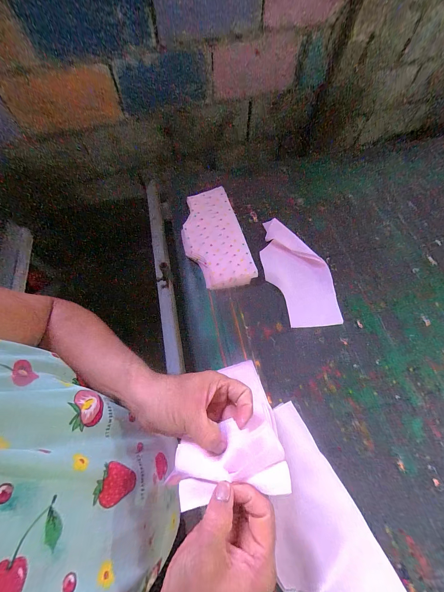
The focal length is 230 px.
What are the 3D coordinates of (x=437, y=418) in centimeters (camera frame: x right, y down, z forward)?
(42.3, 24.1, 46.0)

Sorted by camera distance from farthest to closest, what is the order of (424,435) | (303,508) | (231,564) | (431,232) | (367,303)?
(431,232)
(367,303)
(424,435)
(303,508)
(231,564)

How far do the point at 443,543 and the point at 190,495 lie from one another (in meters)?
0.462

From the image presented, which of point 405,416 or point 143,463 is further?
point 405,416

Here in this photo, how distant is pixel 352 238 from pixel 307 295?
0.228 meters

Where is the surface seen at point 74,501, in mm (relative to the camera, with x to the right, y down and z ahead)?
(-136, 190, 216)

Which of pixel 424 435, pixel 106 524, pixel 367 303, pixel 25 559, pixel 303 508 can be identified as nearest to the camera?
pixel 25 559

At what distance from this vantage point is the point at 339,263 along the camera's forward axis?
0.621 metres

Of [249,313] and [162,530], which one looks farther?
[249,313]

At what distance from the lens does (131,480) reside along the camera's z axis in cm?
26.8

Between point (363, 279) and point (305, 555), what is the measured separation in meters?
0.551

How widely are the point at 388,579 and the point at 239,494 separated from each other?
366 millimetres

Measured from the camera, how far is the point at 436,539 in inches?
15.10

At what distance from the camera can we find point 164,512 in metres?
0.301

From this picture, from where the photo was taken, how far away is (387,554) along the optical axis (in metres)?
0.374

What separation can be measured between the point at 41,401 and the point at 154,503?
0.188m

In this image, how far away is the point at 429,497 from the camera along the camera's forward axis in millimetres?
409

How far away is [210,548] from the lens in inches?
7.72

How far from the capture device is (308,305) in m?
0.550

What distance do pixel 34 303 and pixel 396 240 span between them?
80.0cm

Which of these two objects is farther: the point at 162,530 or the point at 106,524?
the point at 162,530

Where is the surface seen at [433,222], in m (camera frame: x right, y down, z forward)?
(0.586, -0.203, 0.649)

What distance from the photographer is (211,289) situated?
1.849 feet
